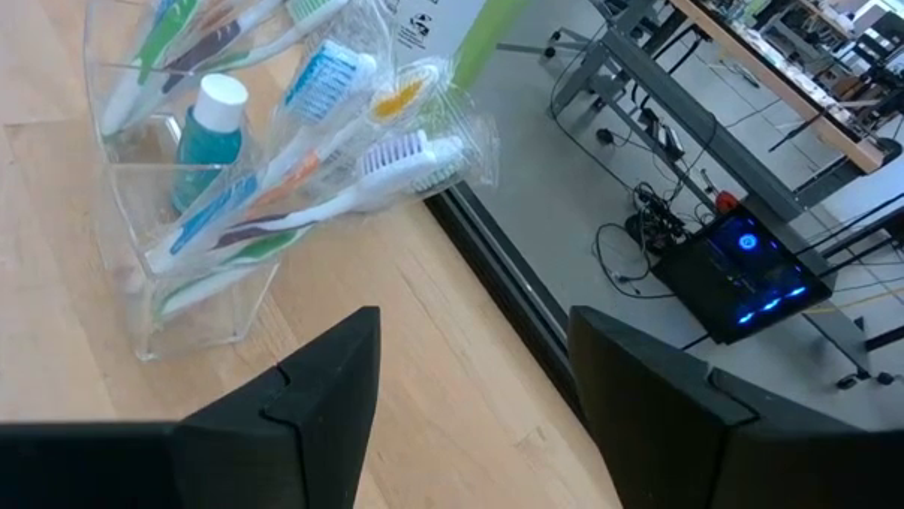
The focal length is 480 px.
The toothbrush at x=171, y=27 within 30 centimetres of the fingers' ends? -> Yes
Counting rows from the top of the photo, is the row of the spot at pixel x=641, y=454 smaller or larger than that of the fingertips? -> Larger
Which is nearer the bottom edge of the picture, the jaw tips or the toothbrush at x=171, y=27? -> The jaw tips
